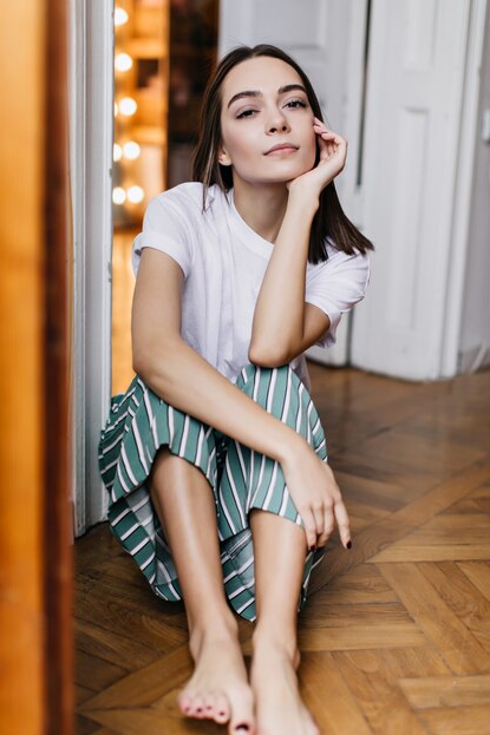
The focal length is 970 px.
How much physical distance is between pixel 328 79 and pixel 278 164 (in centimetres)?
183

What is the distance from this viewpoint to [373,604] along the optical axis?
1667 mm

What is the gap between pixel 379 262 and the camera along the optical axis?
10.8 feet

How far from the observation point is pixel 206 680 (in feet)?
4.09

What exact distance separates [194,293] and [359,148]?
182 cm

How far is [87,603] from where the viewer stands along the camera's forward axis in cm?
162

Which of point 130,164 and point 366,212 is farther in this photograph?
point 130,164

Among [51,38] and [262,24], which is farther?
[262,24]

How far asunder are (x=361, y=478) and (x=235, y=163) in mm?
920

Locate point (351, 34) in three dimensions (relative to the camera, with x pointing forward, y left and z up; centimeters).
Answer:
(326, -36, 112)

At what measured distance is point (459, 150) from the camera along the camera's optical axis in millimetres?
3164

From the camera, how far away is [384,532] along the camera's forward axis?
6.50 ft

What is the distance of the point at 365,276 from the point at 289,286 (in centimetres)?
26

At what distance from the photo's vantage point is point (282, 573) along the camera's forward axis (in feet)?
4.52

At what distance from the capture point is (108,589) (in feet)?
5.50

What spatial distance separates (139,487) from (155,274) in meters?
0.35

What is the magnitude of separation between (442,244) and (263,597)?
6.81 ft

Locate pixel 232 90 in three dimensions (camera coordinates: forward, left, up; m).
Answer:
(1.68, 0.02, 0.48)

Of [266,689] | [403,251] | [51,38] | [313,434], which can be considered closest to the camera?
[51,38]

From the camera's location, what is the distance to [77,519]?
73.4 inches

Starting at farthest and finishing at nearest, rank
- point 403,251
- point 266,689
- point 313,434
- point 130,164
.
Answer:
point 130,164 → point 403,251 → point 313,434 → point 266,689

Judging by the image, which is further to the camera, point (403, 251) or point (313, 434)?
point (403, 251)

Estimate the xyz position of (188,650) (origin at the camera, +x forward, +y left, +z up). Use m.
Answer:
(1.47, 0.09, -0.43)
